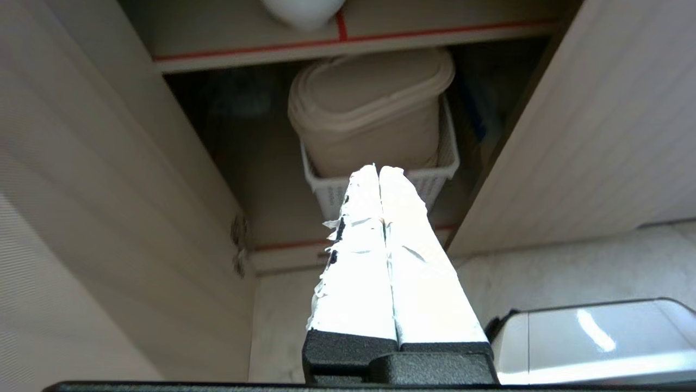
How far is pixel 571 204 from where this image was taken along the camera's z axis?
600 millimetres

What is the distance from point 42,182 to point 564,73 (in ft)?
1.431

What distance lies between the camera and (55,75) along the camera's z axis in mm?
255

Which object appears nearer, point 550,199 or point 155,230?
point 155,230

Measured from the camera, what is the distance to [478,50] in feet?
2.227

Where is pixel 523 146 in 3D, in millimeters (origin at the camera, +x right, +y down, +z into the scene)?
(215, -67, 432)

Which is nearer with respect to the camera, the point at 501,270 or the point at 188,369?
the point at 188,369

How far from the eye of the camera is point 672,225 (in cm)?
81.5

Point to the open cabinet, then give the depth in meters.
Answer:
(348, 48), 0.419 meters

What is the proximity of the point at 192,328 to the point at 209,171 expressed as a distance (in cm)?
23.0

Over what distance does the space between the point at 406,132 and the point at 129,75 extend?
0.373 metres

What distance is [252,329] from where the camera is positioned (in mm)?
686

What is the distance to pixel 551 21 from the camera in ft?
1.406

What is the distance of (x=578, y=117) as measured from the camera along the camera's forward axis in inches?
15.46

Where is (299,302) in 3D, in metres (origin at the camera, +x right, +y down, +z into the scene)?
(-0.104, 0.217, 0.756)

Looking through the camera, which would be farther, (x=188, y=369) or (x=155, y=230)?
(x=188, y=369)

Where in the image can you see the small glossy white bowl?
(304, 12)

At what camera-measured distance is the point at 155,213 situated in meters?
0.378

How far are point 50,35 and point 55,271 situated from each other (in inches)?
6.69
